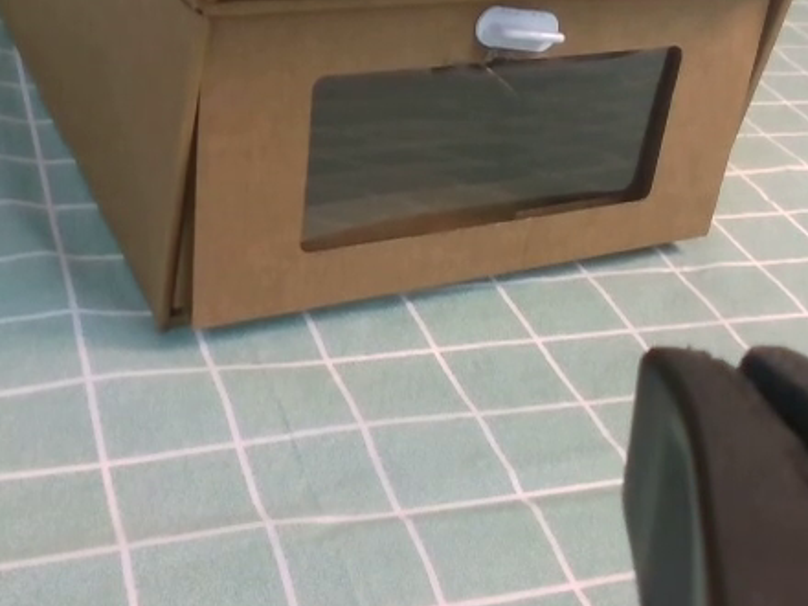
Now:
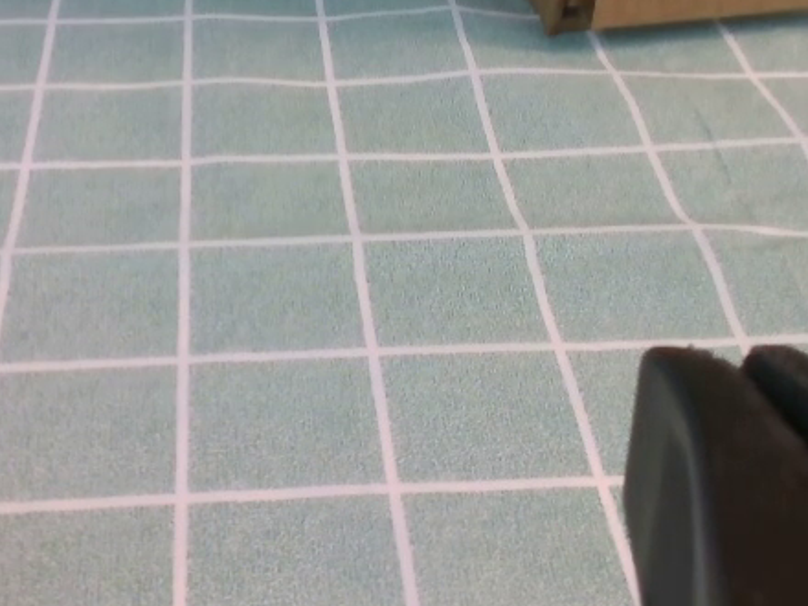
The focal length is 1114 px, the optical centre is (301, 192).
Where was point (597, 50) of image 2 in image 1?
[201, 344]
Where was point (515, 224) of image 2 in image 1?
[115, 539]
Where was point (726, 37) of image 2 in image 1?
[309, 324]
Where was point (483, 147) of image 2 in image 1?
[93, 457]
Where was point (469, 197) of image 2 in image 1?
[75, 513]
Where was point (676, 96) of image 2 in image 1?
[263, 389]
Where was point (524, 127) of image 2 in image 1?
[131, 432]
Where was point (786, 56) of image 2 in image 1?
[356, 340]
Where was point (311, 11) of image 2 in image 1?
out of view
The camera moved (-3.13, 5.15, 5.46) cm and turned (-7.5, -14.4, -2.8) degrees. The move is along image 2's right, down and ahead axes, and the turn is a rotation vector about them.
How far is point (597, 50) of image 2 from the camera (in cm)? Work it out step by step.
In image 1: (201, 344)
Lens distortion: small
With the camera's turn undone = (201, 344) rotated by (7.5, 14.4, 2.8) degrees = (479, 199)
Shift in y = 199 - 50 = 149 px
Pixels from centre = 199 - 192 = 7 px
Depth = (focal length × move down - pixels from centre × move ahead) / shift = (1114 × 5.15 - 7 × 5.46) / 149 = (5737.1 - 38.22) / 149 = 5698.88 / 149 = 38.2 cm
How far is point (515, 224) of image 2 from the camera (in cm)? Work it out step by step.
In image 1: (115, 539)
Lens distortion: small
With the camera's turn undone = (115, 539) rotated by (7.5, 14.4, 2.8) degrees = (386, 379)
Shift in y = 379 - 224 = 155 px
Pixels from centre = 379 - 192 = 187 px
Depth = (focal length × move down - pixels from centre × move ahead) / shift = (1114 × 5.15 - 187 × 5.46) / 155 = (5737.1 - 1021.02) / 155 = 4716.08 / 155 = 30.4 cm
